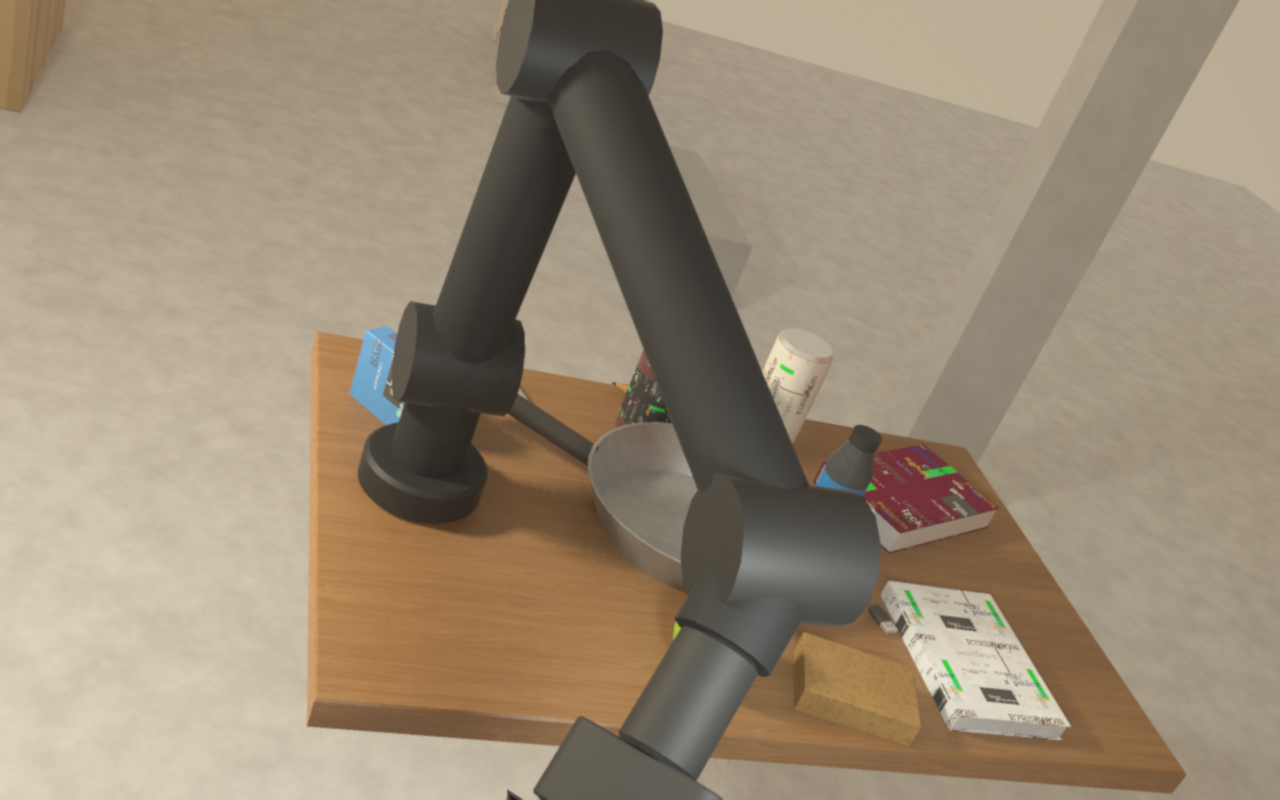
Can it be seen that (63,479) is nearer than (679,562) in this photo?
No

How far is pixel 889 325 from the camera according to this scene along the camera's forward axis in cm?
363.1

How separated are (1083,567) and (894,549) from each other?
165.8cm

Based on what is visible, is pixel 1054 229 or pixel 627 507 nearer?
pixel 627 507

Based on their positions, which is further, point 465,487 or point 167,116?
point 167,116

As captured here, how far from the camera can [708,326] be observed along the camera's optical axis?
82.5cm

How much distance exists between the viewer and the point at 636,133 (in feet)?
2.851

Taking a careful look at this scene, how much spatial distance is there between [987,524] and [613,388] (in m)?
0.449

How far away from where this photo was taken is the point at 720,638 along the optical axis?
2.521 feet

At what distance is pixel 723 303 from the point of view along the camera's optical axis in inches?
33.02

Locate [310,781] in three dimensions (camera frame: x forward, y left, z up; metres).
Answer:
(1.703, 0.431, -0.498)

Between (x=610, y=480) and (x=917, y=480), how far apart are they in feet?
1.232

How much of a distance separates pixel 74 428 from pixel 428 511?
124.2 cm

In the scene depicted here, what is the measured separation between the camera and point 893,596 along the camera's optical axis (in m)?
1.268

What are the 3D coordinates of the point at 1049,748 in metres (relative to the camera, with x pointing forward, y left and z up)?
(1.175, -0.369, -0.314)

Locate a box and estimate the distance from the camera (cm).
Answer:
(855,689), 111.2 cm

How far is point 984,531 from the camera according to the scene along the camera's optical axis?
146.6 centimetres

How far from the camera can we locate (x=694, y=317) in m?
0.825

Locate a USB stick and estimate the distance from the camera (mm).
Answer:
(882, 619), 1241 mm
